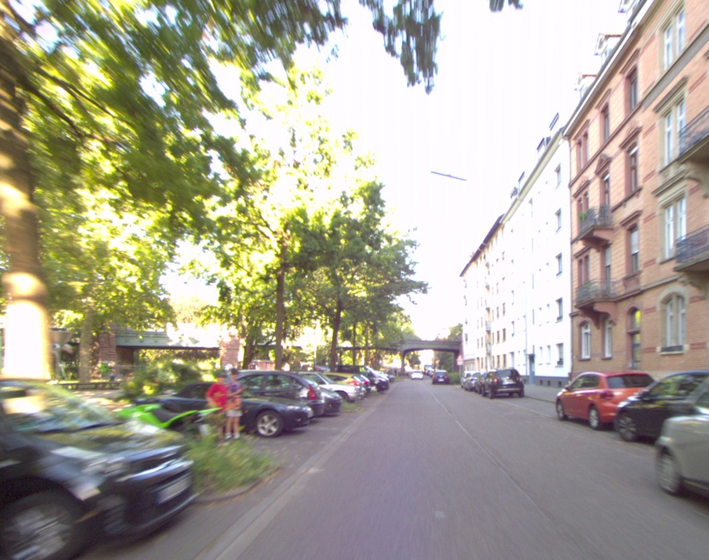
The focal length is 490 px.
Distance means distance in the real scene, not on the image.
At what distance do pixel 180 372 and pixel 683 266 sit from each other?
69.7ft

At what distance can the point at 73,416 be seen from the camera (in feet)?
16.7

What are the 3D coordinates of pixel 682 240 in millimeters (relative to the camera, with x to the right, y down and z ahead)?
(11011, -1282, 16013)

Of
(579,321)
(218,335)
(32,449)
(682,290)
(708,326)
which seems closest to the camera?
(32,449)

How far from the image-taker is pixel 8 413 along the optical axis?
4404mm

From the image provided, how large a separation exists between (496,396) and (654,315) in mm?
11571

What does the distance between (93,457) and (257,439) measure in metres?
7.60

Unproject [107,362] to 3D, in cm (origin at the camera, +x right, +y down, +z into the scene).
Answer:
(-2834, 1007, 5978)

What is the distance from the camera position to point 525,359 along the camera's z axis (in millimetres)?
41484

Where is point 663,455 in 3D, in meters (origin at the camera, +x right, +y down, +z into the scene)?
(3.63, 2.03, 5.17)

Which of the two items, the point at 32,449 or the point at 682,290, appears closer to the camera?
the point at 32,449

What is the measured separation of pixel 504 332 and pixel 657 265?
109 feet

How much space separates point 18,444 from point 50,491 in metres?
0.88

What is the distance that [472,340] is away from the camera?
73.7 metres

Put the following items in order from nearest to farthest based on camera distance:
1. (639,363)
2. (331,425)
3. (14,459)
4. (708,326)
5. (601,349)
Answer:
(14,459)
(331,425)
(708,326)
(639,363)
(601,349)

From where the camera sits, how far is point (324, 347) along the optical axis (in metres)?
64.4

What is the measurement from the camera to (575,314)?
92.6 ft

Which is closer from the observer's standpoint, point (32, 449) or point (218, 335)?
point (32, 449)

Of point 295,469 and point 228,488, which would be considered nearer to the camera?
point 228,488

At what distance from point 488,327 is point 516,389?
34.3 m

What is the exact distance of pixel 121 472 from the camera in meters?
4.06

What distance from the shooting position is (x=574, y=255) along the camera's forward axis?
97.3 feet

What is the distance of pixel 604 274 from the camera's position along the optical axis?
81.8ft
